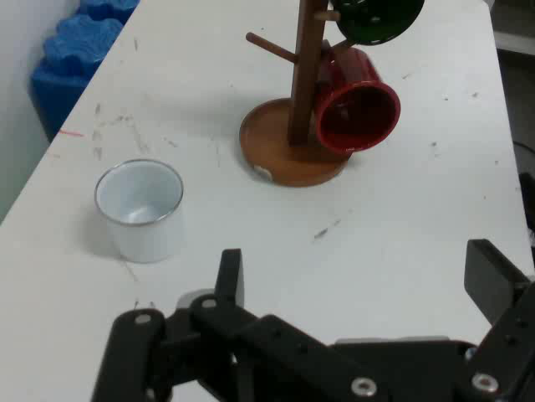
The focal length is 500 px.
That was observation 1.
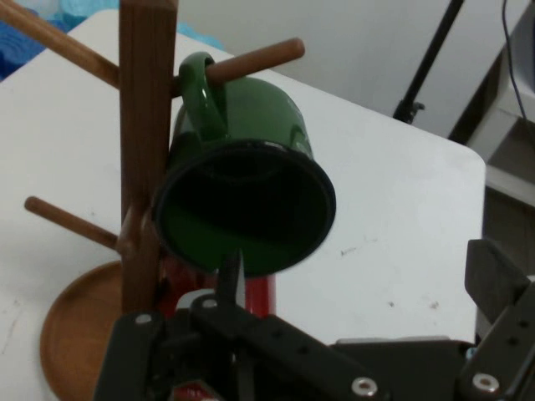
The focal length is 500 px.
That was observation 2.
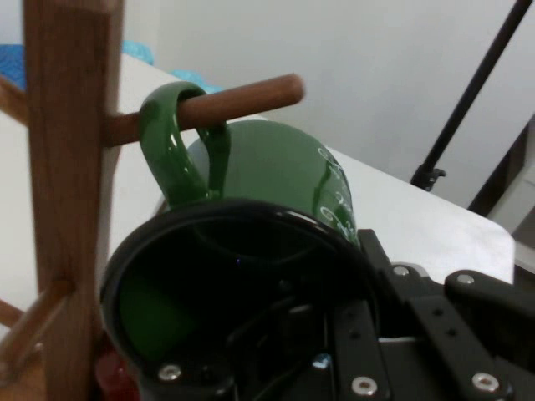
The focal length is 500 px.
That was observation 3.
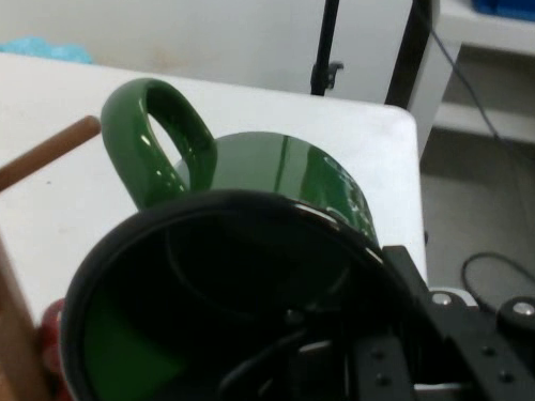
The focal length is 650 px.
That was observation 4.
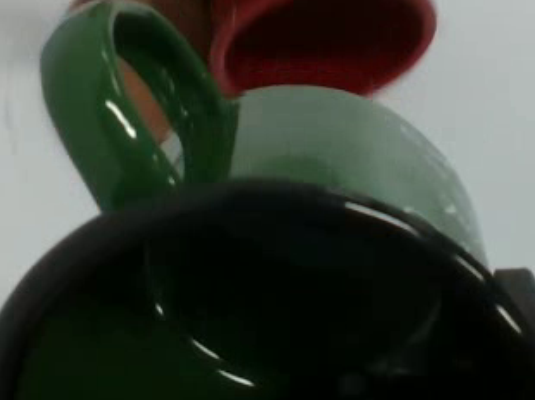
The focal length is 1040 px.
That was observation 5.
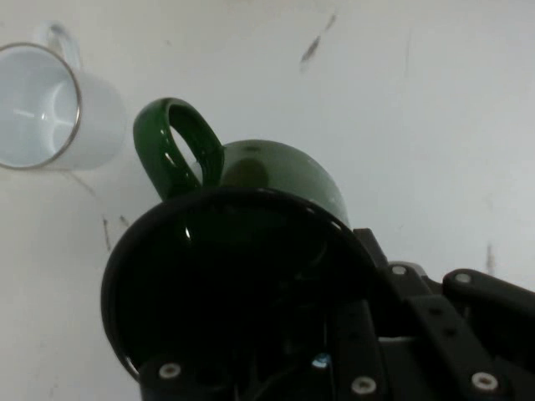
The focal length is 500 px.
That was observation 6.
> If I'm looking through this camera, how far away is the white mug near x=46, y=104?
40.1cm.
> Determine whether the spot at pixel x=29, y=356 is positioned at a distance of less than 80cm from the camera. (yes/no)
Yes.
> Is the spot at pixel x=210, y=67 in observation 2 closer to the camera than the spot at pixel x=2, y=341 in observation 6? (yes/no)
Yes.
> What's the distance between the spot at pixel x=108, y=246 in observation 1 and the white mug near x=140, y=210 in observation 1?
5.2cm.
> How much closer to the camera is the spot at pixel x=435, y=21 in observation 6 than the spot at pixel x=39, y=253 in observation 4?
21.5cm.
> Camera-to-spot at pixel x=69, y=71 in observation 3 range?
14.2cm.
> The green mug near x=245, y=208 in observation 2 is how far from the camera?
30.7cm.
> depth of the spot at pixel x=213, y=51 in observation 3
104.1cm.
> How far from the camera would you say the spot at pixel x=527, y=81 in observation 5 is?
52.3cm.
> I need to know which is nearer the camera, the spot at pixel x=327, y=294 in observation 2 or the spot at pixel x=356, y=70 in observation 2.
The spot at pixel x=327, y=294 in observation 2.
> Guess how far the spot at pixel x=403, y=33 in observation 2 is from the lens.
101.5cm.
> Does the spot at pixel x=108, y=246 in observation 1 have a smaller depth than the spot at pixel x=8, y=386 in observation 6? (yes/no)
No.
